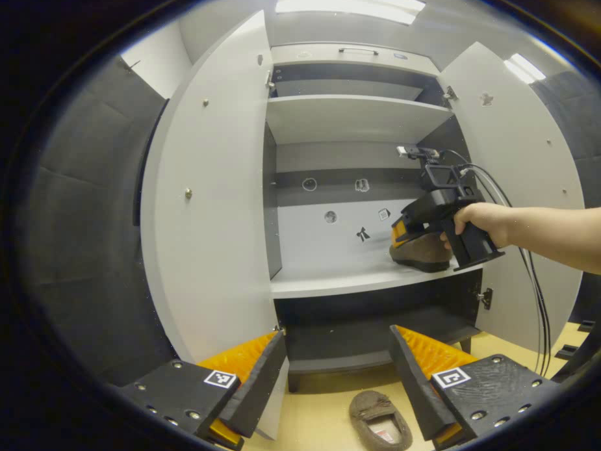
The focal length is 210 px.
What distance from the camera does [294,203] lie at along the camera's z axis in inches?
24.96

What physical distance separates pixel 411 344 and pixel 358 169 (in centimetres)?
61.1

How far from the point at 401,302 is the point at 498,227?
1.494 feet

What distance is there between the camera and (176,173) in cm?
12.8

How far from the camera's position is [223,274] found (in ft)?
0.64

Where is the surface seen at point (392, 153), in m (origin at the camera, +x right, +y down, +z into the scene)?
(0.303, -0.284, 0.617)

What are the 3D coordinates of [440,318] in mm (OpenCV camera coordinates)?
(353, 280, 396)

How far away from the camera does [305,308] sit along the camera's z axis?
1.853 feet

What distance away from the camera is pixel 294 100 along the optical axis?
16.45 inches

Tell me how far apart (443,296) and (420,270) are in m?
0.23

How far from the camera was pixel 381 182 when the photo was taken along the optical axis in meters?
0.61

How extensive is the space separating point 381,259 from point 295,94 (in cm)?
68.2

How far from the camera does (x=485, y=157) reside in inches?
10.99

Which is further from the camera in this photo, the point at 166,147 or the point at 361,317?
the point at 361,317

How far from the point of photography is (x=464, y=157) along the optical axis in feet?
1.19

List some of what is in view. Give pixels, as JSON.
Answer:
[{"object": "cable", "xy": [535, 283]}]

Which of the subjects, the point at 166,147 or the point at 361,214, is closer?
the point at 166,147

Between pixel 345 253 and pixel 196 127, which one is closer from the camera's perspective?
pixel 196 127
